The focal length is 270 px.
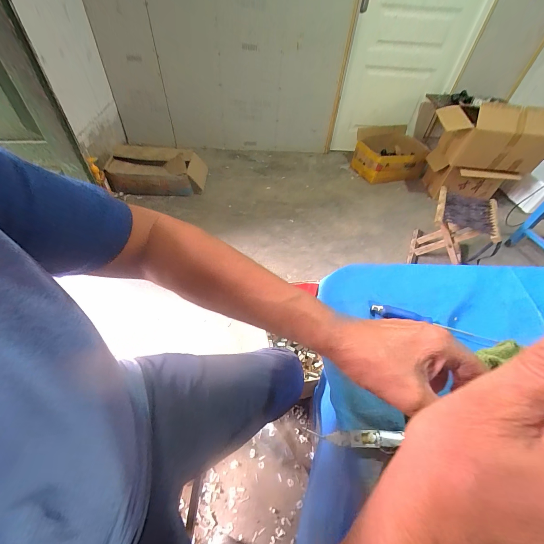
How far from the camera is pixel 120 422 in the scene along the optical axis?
32.3 centimetres

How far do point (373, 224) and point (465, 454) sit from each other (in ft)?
5.391

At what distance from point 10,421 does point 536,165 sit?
2371mm

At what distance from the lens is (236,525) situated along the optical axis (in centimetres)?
72.7

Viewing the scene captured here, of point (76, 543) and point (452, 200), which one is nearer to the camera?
point (76, 543)

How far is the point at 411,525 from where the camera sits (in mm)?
117

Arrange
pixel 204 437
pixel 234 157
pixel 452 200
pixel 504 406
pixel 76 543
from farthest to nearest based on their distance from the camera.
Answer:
pixel 234 157
pixel 452 200
pixel 204 437
pixel 76 543
pixel 504 406

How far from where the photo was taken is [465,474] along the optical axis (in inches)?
4.43

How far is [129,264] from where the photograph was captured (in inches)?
11.14

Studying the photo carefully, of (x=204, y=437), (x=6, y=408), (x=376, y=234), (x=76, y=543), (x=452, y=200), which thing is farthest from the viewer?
(x=376, y=234)

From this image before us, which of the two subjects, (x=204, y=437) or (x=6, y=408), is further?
(x=204, y=437)

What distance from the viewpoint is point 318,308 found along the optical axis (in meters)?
0.225

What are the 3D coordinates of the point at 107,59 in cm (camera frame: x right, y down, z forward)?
(-94.5, -122.2, 154.0)

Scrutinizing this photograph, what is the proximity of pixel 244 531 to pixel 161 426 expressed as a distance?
1.864 feet

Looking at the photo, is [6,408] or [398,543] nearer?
[398,543]

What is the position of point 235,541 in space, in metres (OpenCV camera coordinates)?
(-0.097, 0.710, 0.705)

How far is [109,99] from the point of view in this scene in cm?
170.1

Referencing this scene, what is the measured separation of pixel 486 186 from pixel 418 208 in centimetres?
48.3

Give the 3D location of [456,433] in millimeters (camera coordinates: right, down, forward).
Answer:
(84, 73, 121)

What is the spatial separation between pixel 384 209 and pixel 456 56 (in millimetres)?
1279

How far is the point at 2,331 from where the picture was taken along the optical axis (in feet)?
0.707

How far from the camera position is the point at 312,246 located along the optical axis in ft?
4.862

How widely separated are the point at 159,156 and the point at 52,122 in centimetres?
94.3
